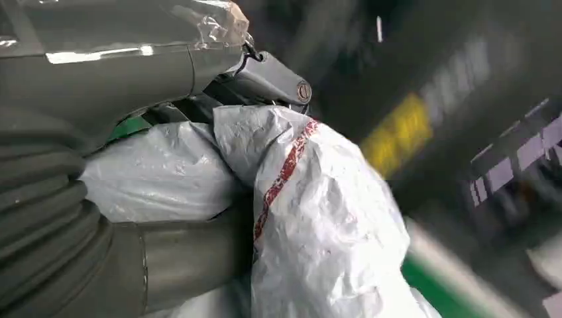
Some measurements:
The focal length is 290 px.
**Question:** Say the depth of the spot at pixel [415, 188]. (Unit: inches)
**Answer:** ~10.0 in

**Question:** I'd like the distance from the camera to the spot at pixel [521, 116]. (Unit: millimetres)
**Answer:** ~216 mm

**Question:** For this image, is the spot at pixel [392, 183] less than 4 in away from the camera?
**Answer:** no

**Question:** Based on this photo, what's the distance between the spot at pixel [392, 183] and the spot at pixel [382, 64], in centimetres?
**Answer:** ~10.5 cm

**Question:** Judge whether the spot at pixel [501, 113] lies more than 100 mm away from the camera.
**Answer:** yes

